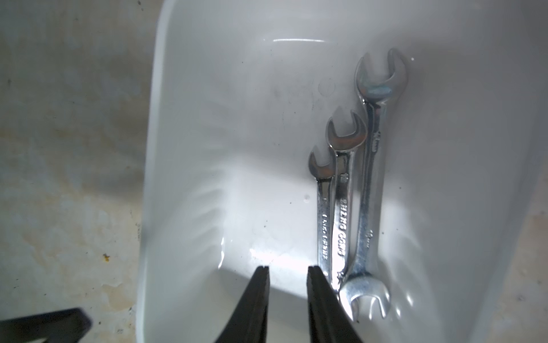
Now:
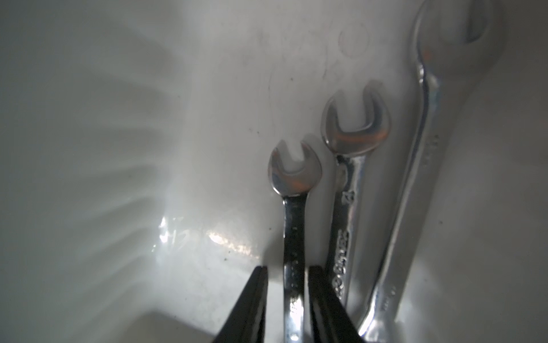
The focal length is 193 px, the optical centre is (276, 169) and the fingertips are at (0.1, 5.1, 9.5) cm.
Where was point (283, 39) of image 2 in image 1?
[288, 92]
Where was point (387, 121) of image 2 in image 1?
[363, 128]
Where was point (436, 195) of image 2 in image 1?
[389, 168]
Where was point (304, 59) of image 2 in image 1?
[301, 101]
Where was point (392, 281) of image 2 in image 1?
[369, 227]
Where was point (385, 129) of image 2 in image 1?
[364, 133]
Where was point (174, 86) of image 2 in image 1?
[233, 126]
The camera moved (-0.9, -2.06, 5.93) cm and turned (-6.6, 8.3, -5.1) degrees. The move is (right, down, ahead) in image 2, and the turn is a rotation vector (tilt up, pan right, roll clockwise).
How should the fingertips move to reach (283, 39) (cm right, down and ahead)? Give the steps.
In image 1: (288, 92)
Lens distortion: small
With the camera's turn undone = (288, 92) rotated by (6.6, -8.3, 5.1) degrees = (268, 65)
Parallax in y = 65 - 39 = 26 px
Pixels from centre = 65 - 169 = -104 px
Depth = (focal length * move down - pixels from centre * move ahead) / parallax = (193 * (-2.06) - (-104) * 5.93) / 26 = (-397.58 - (-616.72)) / 26 = 219.14 / 26 = 8.4 cm
Right of the camera: about 0.3 cm
Down from the camera: about -5.3 cm
From the fingertips = (right, down, depth) - fingertips = (0.3, -5.3, 8.4) - (0.1, 5.1, 9.5) = (0.2, -10.4, -1.1) cm
If I closed now, would that point be between the fingertips? no
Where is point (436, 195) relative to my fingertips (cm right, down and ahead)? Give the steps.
In image 1: (389, 168)
Lens distortion: small
With the camera's turn undone = (389, 168) rotated by (6.6, -8.3, 5.1) degrees = (355, 155)
Parallax in x = 355 - 436 = -81 px
Pixels from centre = 355 - 276 = 79 px
Depth = (focal length * move right - pixels from centre * move ahead) / parallax = (193 * (-0.9) - 79 * 5.93) / (-81) = (-173.7 - 468.47) / (-81) = -642.17 / (-81) = 7.9 cm
Right of the camera = (x - centre x) * depth / focal length = (436 - 276) * 7.9 / 193 = 6.5 cm
Down from the camera = (y - centre y) * depth / focal length = (195 - 169) * 7.9 / 193 = 1.1 cm
From the fingertips = (right, down, depth) - fingertips = (6.5, 1.1, 7.9) - (0.1, 5.1, 9.5) = (6.4, -4.0, -1.6) cm
If I closed now, would that point be between the fingertips? no
